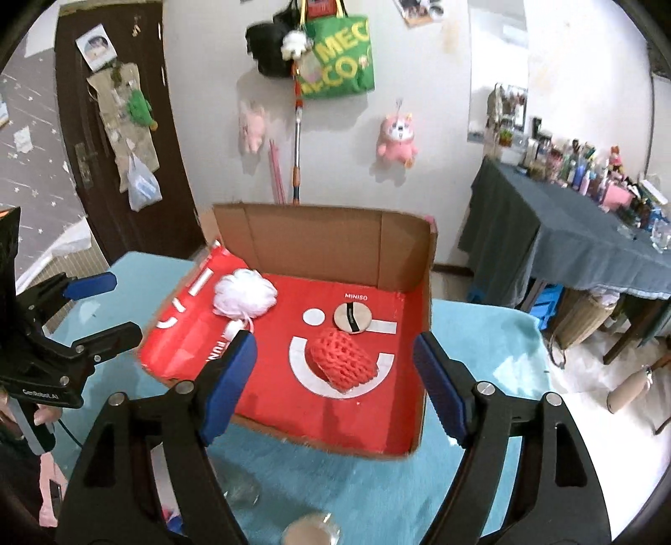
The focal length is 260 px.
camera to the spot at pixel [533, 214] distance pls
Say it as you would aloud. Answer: fifty-five centimetres
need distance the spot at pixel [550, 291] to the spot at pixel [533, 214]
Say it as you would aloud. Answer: fifty-seven centimetres
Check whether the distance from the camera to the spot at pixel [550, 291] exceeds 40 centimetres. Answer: yes
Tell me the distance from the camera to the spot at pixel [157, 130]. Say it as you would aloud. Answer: one hundred nineteen centimetres
